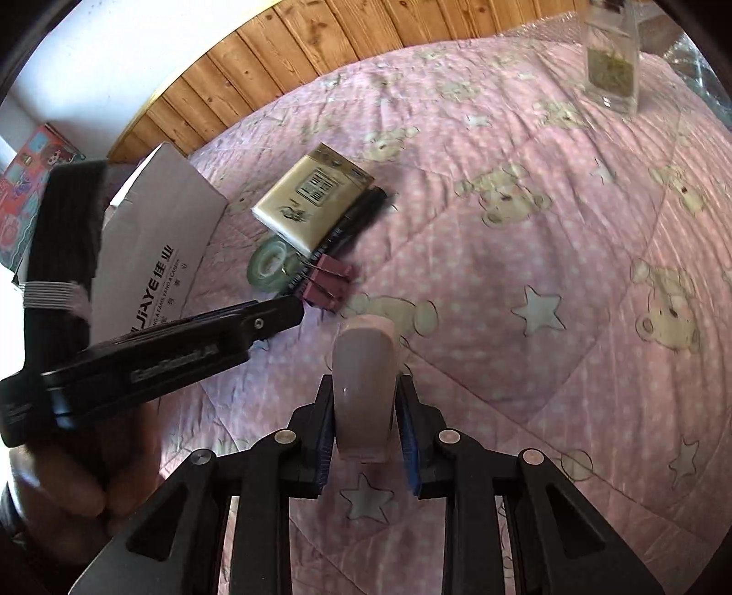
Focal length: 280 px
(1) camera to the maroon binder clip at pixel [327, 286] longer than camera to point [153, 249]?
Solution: Nope
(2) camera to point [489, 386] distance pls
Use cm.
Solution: The depth is 11.8 cm.
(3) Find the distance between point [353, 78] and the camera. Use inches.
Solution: 13.6 in from the camera.
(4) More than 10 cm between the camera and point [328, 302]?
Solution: Yep
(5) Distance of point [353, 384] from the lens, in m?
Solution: Its depth is about 0.094 m.
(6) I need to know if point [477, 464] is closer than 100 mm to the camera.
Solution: Yep
